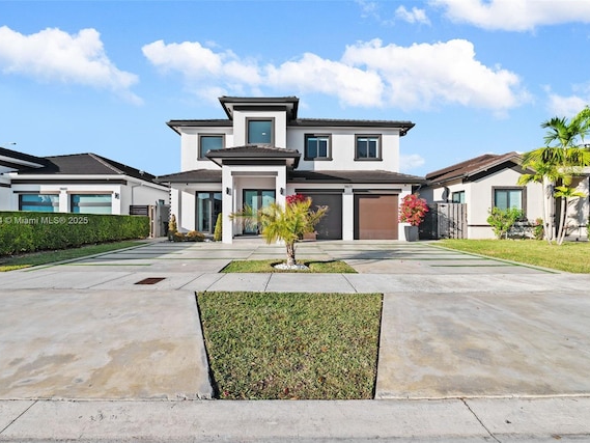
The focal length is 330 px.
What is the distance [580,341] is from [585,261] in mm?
8776

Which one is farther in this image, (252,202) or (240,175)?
(252,202)

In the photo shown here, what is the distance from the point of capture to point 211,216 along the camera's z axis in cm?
1966

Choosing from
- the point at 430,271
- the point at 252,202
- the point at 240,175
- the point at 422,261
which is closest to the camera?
the point at 430,271

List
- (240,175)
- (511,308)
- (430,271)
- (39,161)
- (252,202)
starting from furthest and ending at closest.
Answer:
(39,161)
(252,202)
(240,175)
(430,271)
(511,308)

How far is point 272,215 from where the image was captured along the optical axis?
31.1 ft

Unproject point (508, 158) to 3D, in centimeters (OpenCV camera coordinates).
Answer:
(1209, -359, 1900)

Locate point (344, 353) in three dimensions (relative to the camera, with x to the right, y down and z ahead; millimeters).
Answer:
(560, 1490, 3752)

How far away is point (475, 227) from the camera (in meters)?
19.1

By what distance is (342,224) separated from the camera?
19.3 m

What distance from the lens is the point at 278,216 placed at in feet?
30.9

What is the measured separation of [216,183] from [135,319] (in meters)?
14.7

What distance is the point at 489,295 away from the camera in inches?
252

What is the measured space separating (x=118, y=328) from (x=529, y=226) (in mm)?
21549

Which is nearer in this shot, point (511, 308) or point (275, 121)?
point (511, 308)

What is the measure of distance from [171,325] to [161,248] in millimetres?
10851

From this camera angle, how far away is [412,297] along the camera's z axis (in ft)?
20.1

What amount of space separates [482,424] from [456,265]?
8265mm

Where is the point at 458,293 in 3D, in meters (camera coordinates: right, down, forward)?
(3.19, 1.40, 6.53)

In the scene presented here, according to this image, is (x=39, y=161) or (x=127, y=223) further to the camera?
(x=39, y=161)

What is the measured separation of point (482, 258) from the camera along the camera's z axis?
1156 cm

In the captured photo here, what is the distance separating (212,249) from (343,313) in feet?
32.1

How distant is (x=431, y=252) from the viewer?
13.3 meters
